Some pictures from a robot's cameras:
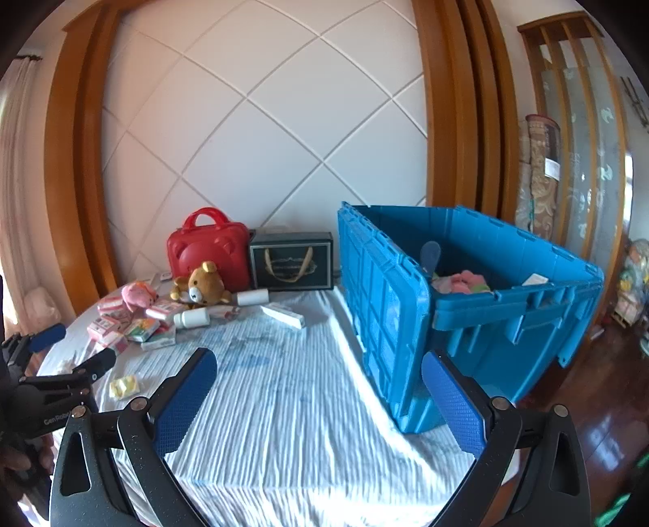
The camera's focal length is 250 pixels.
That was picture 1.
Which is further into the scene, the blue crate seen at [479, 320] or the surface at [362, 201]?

the surface at [362, 201]

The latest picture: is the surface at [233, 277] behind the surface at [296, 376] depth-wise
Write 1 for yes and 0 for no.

1

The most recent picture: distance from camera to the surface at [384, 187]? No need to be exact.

97 cm

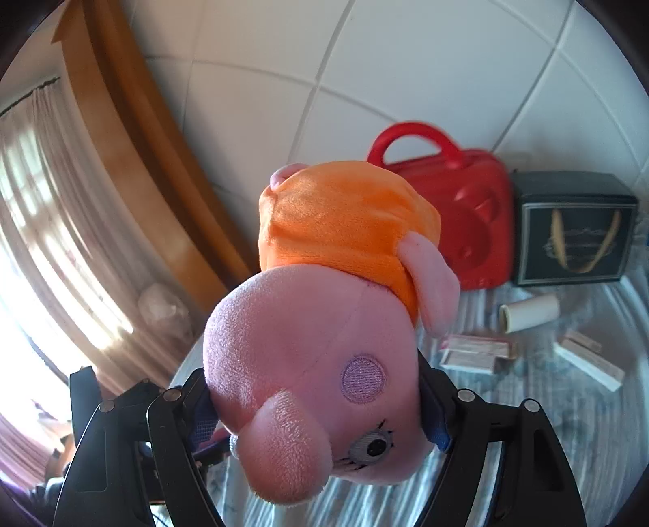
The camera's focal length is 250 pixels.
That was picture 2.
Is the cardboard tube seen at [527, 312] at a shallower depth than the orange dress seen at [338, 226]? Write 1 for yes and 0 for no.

0

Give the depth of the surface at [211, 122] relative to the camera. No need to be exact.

59 cm

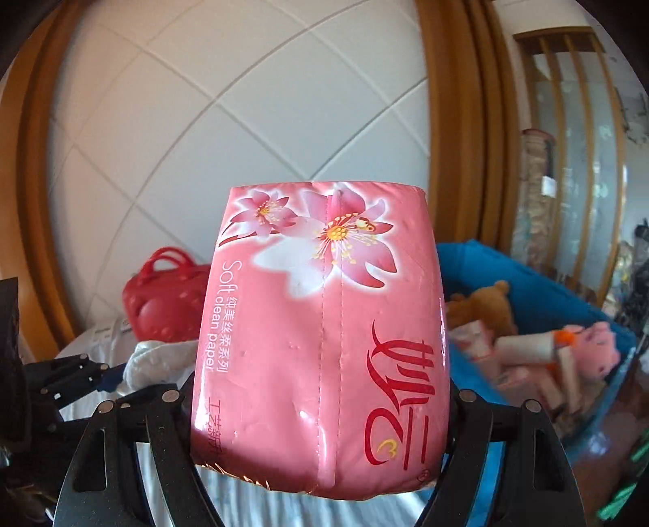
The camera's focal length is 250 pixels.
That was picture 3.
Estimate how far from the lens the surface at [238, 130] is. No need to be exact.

64 cm

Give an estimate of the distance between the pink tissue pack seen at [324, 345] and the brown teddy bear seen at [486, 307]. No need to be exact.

51 cm

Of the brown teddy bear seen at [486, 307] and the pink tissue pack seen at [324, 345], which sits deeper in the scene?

the brown teddy bear

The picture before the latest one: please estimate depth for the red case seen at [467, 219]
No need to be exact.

29 cm

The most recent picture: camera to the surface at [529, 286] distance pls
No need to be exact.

42 cm

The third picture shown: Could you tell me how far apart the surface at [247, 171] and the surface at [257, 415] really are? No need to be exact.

76 cm

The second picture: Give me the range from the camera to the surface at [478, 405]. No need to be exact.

7 cm

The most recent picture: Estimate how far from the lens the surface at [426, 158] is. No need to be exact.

82 cm

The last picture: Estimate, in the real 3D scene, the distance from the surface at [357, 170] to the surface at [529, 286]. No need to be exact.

63 cm

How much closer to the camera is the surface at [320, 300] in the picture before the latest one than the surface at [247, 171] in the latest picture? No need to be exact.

61 cm

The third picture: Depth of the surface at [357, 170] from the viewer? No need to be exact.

79 cm

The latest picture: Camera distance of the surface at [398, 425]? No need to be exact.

7 cm

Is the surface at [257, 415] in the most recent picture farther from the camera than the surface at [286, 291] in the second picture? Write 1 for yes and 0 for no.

0

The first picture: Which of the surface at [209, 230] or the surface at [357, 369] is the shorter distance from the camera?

the surface at [357, 369]

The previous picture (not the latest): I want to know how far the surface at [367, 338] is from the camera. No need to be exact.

9 cm

